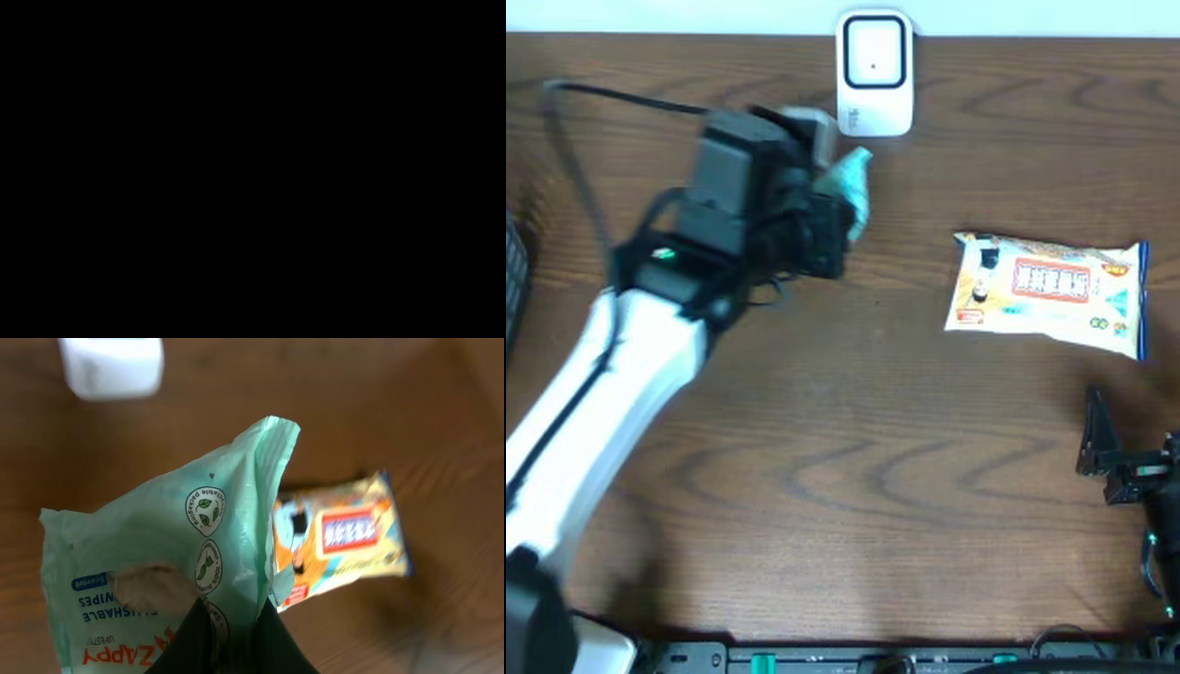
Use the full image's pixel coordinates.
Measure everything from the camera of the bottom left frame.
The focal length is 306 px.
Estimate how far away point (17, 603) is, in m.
0.235
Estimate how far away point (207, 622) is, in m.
0.080
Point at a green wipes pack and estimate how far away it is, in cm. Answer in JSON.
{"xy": [168, 561], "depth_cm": 10.7}
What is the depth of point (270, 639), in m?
0.068
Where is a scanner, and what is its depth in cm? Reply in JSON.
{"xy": [110, 364], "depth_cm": 27.1}
